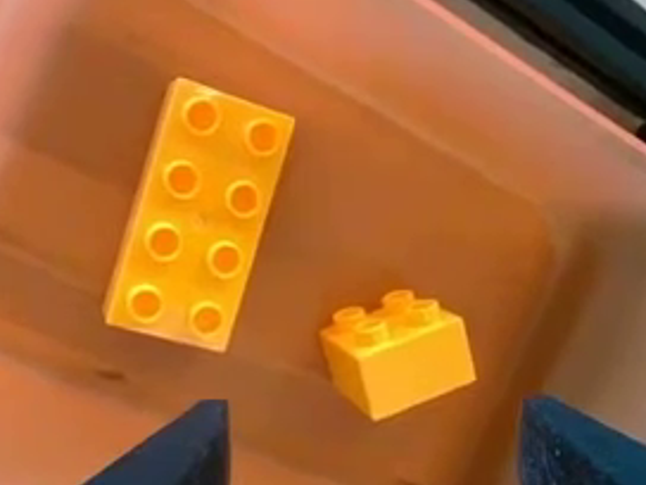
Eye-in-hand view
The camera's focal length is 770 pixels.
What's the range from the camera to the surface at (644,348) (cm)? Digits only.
21.9
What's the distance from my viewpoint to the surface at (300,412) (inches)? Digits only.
9.2
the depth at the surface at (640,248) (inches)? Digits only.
9.0
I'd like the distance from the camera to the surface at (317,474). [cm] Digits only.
23.9
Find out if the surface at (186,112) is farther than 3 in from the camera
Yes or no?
Yes.
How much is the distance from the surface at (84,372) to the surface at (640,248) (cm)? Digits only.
16.5
